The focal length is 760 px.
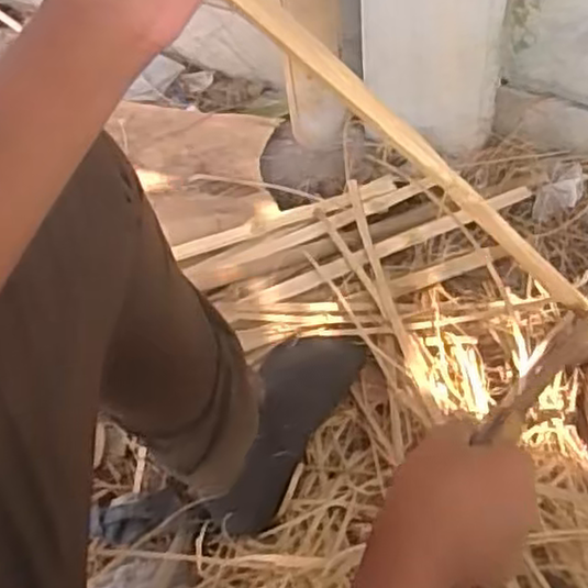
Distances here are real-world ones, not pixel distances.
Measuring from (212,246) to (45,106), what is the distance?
2.112 ft

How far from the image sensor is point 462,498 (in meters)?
0.457

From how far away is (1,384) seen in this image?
1.455ft

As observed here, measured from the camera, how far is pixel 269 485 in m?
0.856

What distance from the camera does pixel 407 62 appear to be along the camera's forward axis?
0.957 metres

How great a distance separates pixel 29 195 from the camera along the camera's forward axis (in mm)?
392

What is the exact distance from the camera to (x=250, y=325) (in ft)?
3.012

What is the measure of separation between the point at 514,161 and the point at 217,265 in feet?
1.404

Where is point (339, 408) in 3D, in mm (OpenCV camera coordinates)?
(53, 122, 866)

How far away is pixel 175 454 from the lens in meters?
0.722

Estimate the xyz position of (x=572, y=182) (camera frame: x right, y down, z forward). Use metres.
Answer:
(0.390, -0.155, 1.014)

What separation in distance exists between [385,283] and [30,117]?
2.047 ft

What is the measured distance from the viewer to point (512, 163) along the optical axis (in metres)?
1.011

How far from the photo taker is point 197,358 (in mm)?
675

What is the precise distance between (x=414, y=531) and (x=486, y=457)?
73mm

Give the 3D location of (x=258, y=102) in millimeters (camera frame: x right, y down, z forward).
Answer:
(-56, -314, 1214)
